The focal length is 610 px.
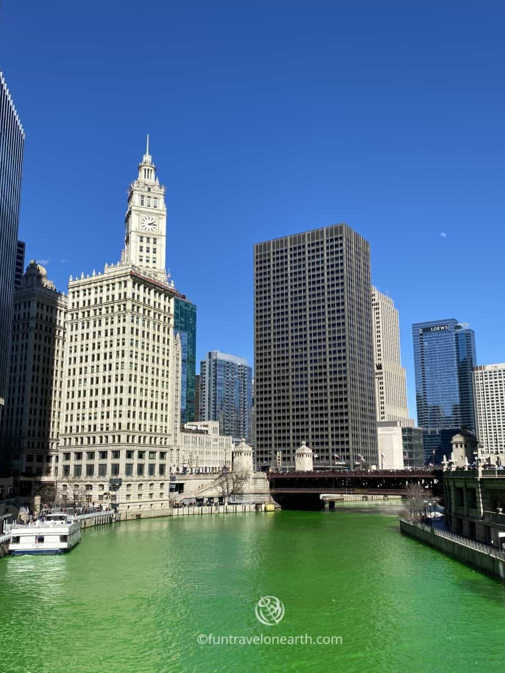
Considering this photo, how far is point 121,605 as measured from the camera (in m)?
54.4

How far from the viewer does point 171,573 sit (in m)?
69.7

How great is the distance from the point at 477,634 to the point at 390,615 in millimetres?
8267

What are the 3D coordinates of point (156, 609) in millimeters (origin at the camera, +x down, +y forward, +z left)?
(24031, 53138, 8399)

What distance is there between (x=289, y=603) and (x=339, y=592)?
6.87 m

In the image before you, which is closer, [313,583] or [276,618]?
[276,618]

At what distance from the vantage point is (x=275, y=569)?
7237 cm

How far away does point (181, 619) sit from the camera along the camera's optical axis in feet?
163

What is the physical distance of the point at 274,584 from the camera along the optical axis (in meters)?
63.4

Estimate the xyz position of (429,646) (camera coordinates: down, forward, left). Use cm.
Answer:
(2185, 4185, -1250)

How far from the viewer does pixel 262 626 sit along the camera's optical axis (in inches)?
1873

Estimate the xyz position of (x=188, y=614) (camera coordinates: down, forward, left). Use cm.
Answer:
(2367, 5126, 543)

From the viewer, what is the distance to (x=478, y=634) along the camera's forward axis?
43943 mm

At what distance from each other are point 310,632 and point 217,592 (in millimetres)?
16395

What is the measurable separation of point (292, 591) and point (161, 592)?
42.6ft

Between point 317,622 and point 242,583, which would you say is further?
point 242,583

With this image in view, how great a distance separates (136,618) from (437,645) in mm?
23918

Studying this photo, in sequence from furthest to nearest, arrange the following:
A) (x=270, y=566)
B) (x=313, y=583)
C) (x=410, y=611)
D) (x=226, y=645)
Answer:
(x=270, y=566) > (x=313, y=583) > (x=410, y=611) > (x=226, y=645)

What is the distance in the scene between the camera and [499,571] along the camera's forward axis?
203ft

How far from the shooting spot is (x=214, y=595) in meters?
58.2

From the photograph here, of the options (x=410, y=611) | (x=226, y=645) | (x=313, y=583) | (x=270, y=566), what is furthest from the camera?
(x=270, y=566)

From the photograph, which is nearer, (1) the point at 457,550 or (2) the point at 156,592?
(2) the point at 156,592

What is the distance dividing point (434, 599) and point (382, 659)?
58.9ft
